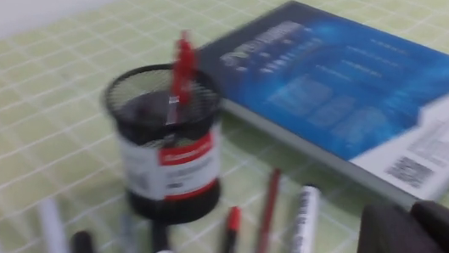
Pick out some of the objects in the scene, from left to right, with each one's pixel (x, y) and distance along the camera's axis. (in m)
1. black mesh pen holder: [171, 171]; 0.381 m
2. red pen: [183, 69]; 0.406 m

